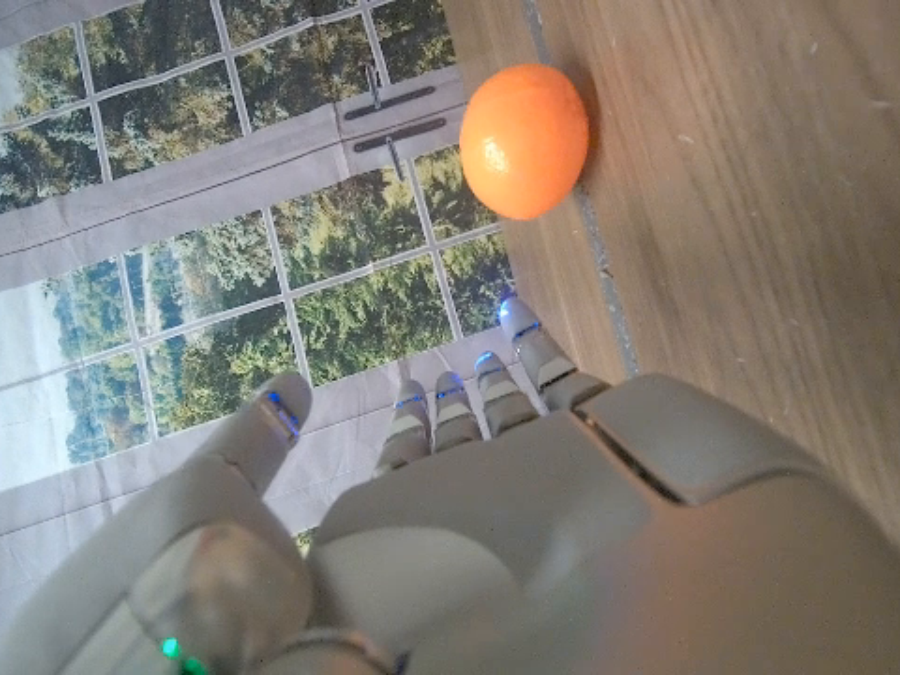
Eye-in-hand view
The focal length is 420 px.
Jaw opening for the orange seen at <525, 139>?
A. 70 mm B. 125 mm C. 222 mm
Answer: A
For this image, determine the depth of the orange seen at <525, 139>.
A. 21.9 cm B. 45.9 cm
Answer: A
